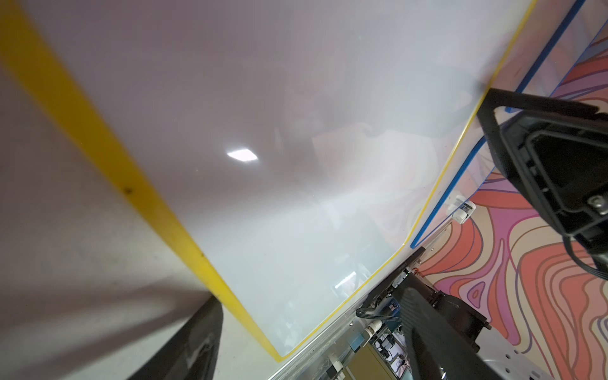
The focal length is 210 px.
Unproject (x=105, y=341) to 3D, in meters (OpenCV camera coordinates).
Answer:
(-0.064, 0.047, 0.068)

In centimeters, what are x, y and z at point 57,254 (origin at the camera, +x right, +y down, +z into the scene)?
(-5.4, 1.4, 4.7)

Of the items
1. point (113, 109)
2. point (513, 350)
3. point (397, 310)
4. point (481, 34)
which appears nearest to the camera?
point (113, 109)

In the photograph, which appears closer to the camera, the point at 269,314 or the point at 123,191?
the point at 123,191

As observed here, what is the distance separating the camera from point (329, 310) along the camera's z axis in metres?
0.244

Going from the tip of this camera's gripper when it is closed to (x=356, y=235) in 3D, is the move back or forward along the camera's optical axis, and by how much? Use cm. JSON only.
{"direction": "forward", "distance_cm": 5.3}

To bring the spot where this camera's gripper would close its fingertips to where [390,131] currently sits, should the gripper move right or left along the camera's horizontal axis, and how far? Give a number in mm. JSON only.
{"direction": "right", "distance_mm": 37}

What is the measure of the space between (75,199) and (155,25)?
0.036 meters

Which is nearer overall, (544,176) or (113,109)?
(113,109)

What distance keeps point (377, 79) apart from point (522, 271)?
2.352 feet

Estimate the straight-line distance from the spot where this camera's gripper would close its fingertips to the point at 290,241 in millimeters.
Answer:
28

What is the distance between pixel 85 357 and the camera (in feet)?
0.220

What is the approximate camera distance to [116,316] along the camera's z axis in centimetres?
6.6

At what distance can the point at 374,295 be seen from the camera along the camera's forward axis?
396 millimetres

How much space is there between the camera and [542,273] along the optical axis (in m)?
0.491

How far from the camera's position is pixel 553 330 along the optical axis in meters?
0.498

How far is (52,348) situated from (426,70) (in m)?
0.147

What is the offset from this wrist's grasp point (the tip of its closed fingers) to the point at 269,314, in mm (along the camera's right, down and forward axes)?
(-22, 22, 35)

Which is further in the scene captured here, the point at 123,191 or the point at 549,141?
the point at 549,141

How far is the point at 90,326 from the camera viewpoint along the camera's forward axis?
0.062 m

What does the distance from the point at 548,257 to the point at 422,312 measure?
2.142ft

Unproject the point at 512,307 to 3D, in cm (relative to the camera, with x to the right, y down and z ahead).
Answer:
(54.0, 29.3, 54.9)

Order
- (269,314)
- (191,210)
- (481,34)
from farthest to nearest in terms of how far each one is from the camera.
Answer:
(269,314)
(481,34)
(191,210)

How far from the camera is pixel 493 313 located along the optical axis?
587 millimetres

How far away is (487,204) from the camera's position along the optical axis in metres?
0.545

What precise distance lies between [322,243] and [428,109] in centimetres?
8.5

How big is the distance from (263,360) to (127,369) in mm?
124
